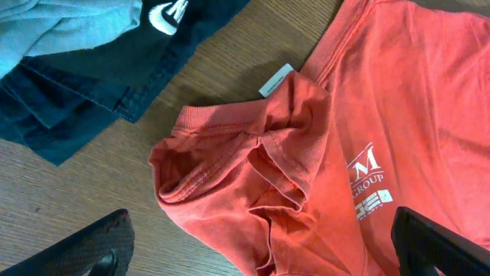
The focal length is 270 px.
- Sideways move to line up with the white chest logo seen at (162,25), please. Round it. Use a full sentence.
- Laterally, the white chest logo seen at (162,25) lies away from the gripper tips by 6 cm to the left.
- How far left or right of the fingertips is the dark garment seen at (61,105)? Round it. Use a full sentence.
- The side-to-side move that centers the gripper on the dark garment seen at (61,105) is 12 cm to the left.
- How far do the arm's fingertips sit from the T-shirt seen at (409,140)? Round it. Use a full sentence.
- The straight-line distance between the gripper tips and the T-shirt seen at (409,140) is 22 cm.
- how far left or right do the fingers have to go to be in line with the grey garment seen at (64,15)
Round it. Use a full sentence.
- Measured left/right from the fingertips, the grey garment seen at (64,15) sits 8 cm to the left.
- How much reach is still needed along the approach axis to get level with the white chest logo seen at (162,25)? Round it. Use a full sentence.
- Depth-wise, along the approach, the white chest logo seen at (162,25) lies in front of the fingers by 9 cm.
- Is the gripper going to be short of the grey garment seen at (64,15) even after moving 8 cm in the direction it points? Write 1 for yes and 0 for no.
- 0
- Tell me whether the jaws would still fall short of the dark garment seen at (61,105) once pushed 4 cm along their axis. Write 1 for yes and 0 for no.
- 1
- Say whether I should move up or down, in my camera's view, to point at the white chest logo seen at (162,25). Use a full sentence.
- In the camera picture, the jaws need to travel toward the white chest logo seen at (162,25) by going up.
